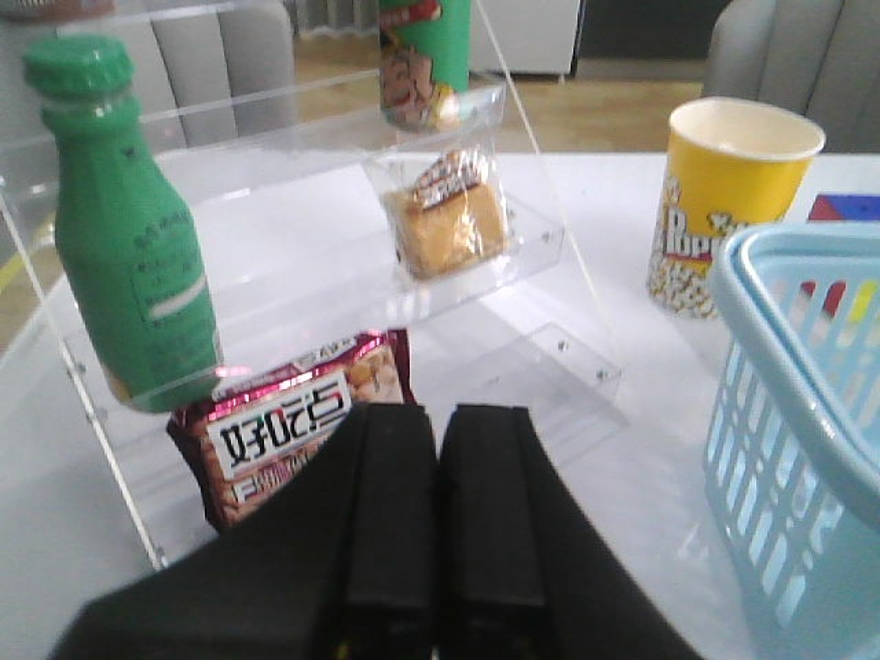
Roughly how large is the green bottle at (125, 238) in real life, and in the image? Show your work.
Physical size ≈ 19.0 cm
Opposite edges: (59, 37), (181, 405)
Apparent size = √((181 - 59)² + (405 - 37)²) = 388 px
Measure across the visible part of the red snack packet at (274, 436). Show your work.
Physical size ≈ 13.1 cm
Opposite edges: (193, 473), (407, 377)
Apparent size = √((407 - 193)² + (473 - 377)²) = 235 px
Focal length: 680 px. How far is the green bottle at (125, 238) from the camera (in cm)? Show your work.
Depth = focal length × physical size / apparent size = 680 × 19.0 / 388 = 33.3 cm
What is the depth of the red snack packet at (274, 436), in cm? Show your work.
Depth = focal length × physical size / apparent size = 680 × 13.1 / 235 = 37.9 cm
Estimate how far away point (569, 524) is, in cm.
8.5
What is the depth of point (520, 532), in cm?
8.1
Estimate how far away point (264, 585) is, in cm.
6.9
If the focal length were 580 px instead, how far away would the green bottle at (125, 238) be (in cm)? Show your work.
Depth = focal length × physical size / apparent size = 580 × 19.0 / 388 = 28.4 cm
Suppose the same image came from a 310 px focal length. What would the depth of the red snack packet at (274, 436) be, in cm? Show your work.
Depth = focal length × physical size / apparent size = 310 × 13.1 / 235 = 17.3 cm
